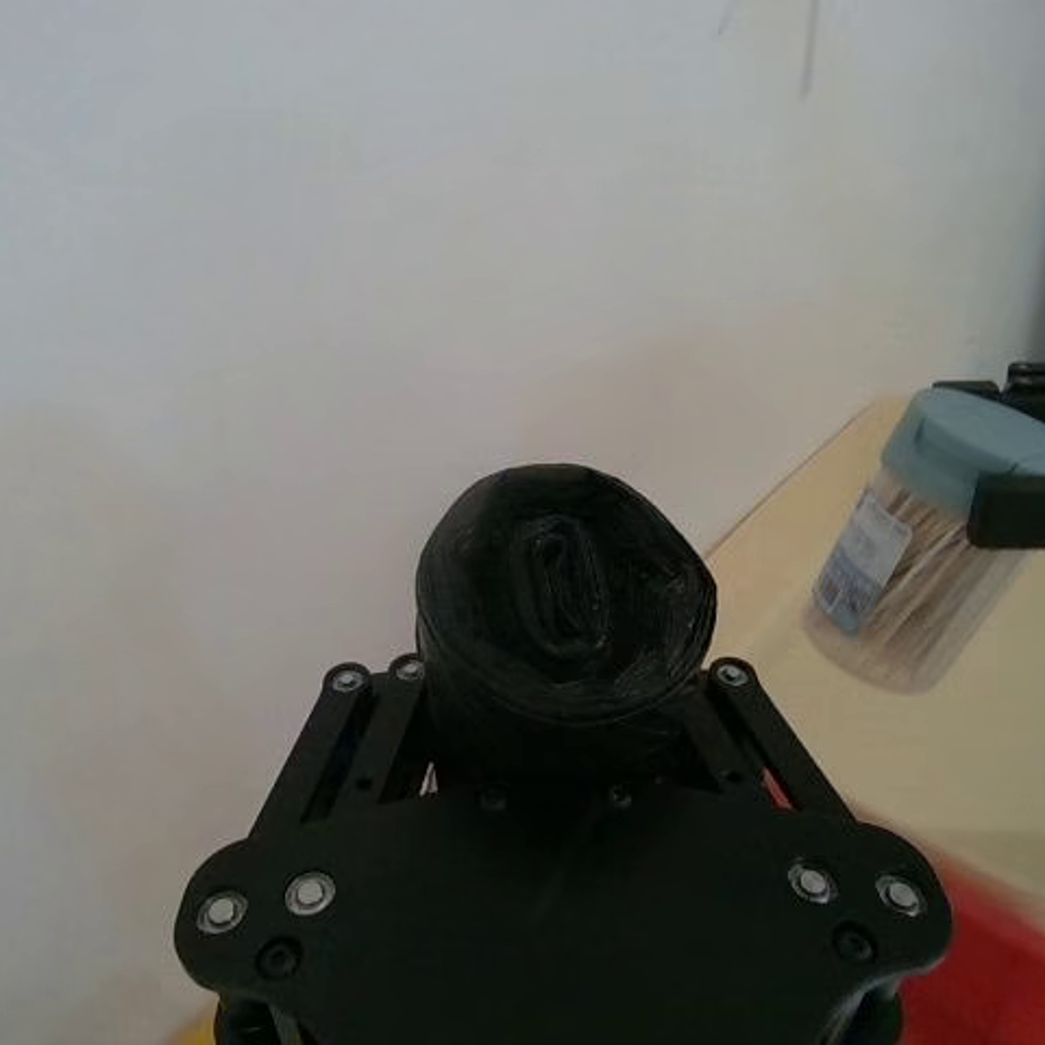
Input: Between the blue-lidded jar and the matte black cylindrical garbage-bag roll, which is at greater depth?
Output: The blue-lidded jar
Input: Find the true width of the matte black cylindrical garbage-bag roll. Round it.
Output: Approx. 2 inches
